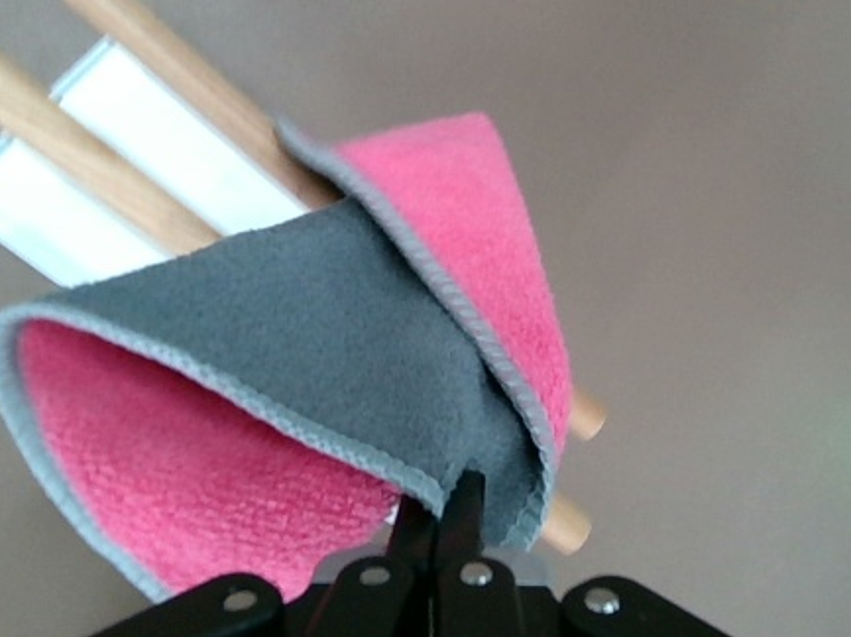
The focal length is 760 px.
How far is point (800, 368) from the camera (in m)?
0.479
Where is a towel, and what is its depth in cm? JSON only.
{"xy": [374, 331], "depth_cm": 16.7}
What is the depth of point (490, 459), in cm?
16.8
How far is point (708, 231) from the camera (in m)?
0.453
